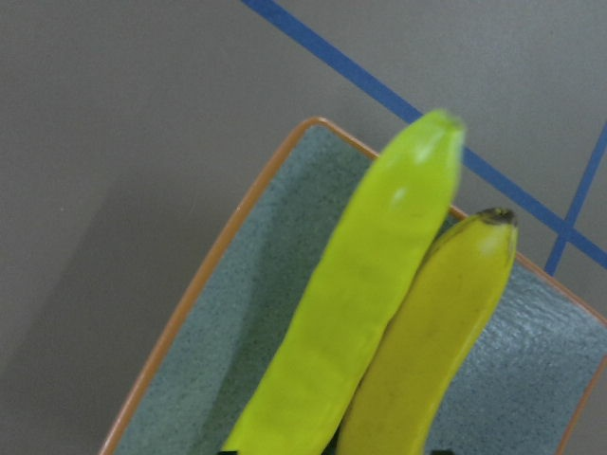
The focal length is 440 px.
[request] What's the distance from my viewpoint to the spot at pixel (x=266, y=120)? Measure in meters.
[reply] Around 0.222 m.
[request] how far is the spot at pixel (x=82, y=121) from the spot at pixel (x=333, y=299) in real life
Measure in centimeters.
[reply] Around 13.3 cm.
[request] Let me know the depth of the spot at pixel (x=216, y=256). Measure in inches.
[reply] Around 6.1 in.
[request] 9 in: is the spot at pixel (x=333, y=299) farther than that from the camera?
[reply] No.
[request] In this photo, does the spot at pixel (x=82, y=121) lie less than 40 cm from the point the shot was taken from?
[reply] Yes.
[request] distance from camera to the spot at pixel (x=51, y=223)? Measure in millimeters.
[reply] Around 191 mm.
